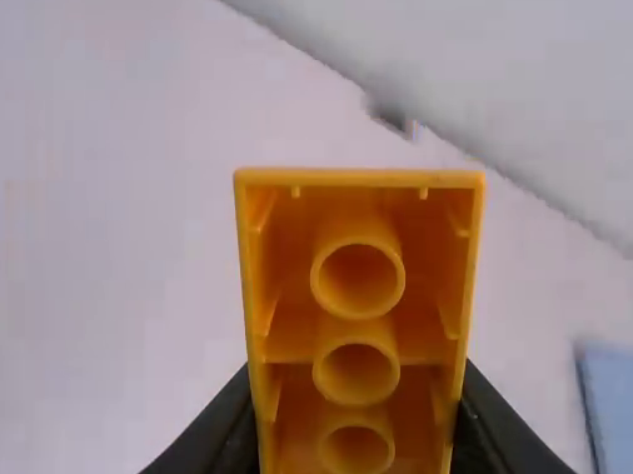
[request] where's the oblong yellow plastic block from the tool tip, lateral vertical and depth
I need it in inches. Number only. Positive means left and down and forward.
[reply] 0.0, -0.9, -0.5
